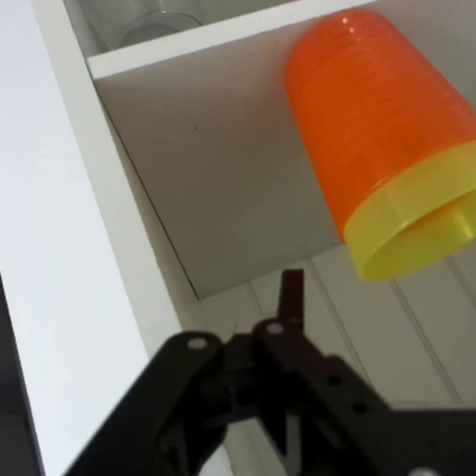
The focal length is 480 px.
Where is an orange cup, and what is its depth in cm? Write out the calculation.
Pixel: (385, 112)
Edge pixels: (321, 188), (454, 88)
Apparent size = sqrt((454 - 321)^2 + (188 - 88)^2) = 166 px
Real size: about 6.5 cm
Depth = focal length * real size / apparent size = 480 * 6.5 / 166 = 18.8 cm
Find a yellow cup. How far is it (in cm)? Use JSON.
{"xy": [408, 215], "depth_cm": 16.6}
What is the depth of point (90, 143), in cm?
17.3
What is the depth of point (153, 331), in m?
0.147
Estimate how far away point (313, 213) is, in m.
0.380
